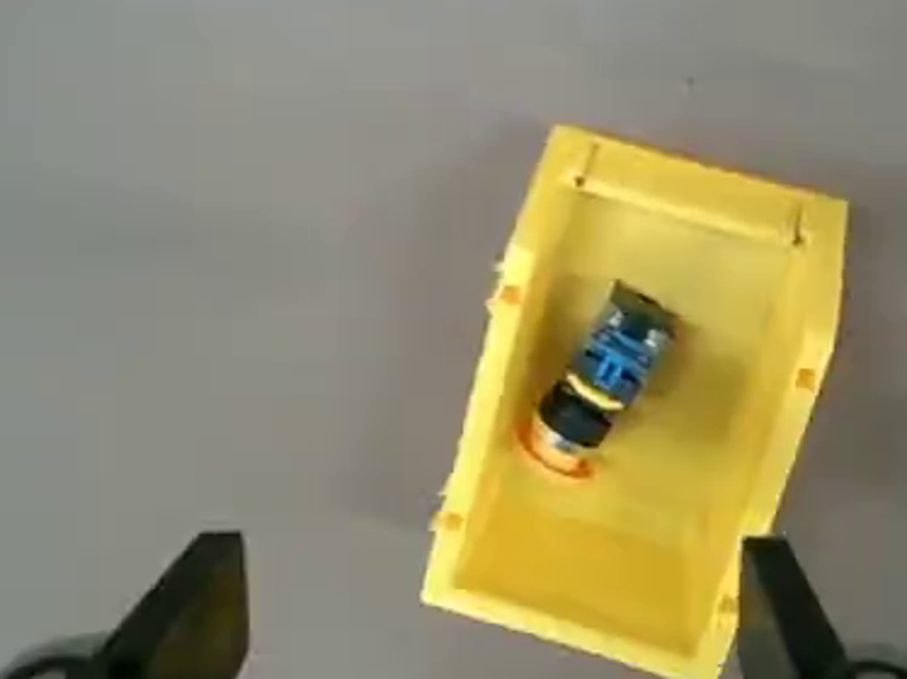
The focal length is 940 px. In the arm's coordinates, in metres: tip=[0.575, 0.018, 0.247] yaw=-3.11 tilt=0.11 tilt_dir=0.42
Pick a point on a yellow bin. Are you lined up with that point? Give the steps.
Yellow bin: pixel (617, 561)
Spot straight below the gripper: (595, 281)
Gap right in the picture ≈ 0.011 m
Gap up in the picture ≈ -0.114 m
Picture right, in the arm's axes = (cos(yaw), sin(yaw)) = (cos(-3.11), sin(-3.11)) = (-1.000, -0.032)
Picture up, in the arm's axes = (-sin(yaw), cos(yaw)) = (0.032, -1.000)
Move = gap right × picture right + gap up × picture up = 0.011 × (-1.000, -0.032) + (-0.114) × (0.032, -1.000) = (-0.015, 0.114) m
Goal = tip + move = (0.575, 0.018) + (-0.015, 0.114) = (0.560, 0.132) m
Distance to move = √((-0.015)² + 0.114²) = 0.115 m
Lined up (within 0.02 m)? 0.115 ≥ 0.02, so no
